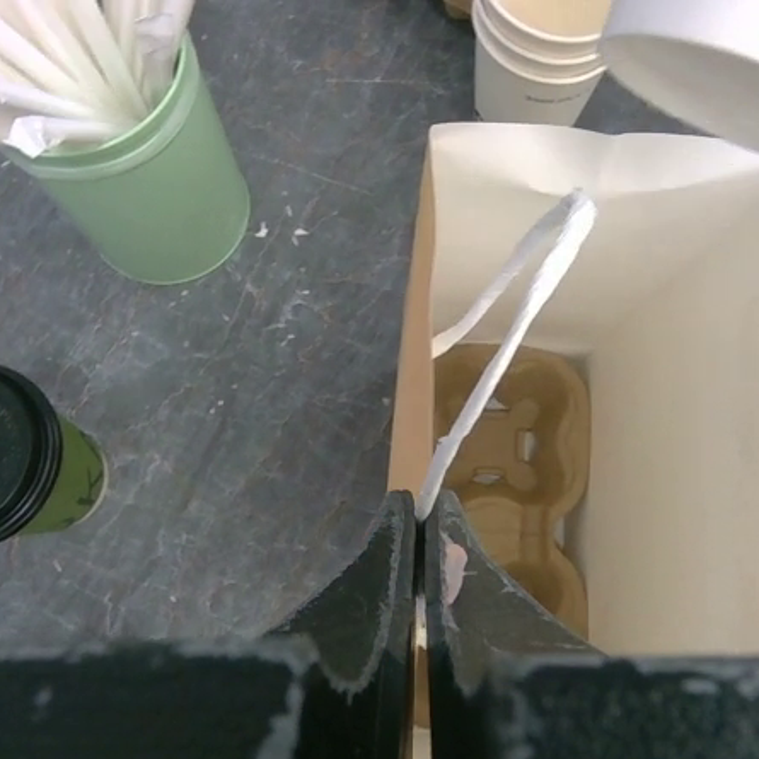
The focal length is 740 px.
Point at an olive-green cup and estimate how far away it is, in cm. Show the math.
Location: (150, 191)
Endpoints: (83, 229), (226, 137)
Span in pixels = √((226 - 83)² + (229 - 137)²) = 170 px
Real span ≈ 9.4 cm
Distance = focal length · real span / span in pixels = 740 · 9.4 / 170 = 40.9 cm
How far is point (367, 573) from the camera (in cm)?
9.8
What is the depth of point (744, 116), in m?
0.14
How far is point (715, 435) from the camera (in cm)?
27.8
